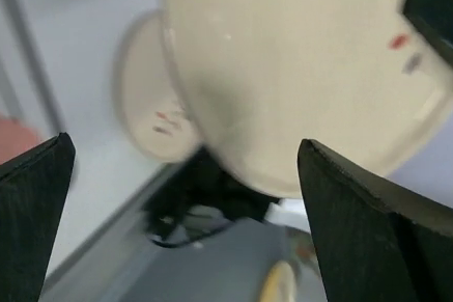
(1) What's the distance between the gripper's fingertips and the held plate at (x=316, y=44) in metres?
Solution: 0.074
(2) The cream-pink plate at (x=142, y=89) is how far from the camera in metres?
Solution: 0.536
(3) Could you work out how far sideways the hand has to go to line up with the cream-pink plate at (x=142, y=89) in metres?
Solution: left 0.074
